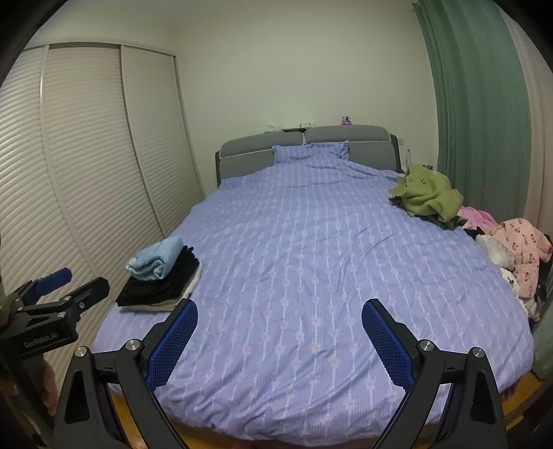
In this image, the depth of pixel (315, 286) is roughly 2.2ft.
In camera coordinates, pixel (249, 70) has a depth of 5.8ft.
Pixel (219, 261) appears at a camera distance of 2.9ft.
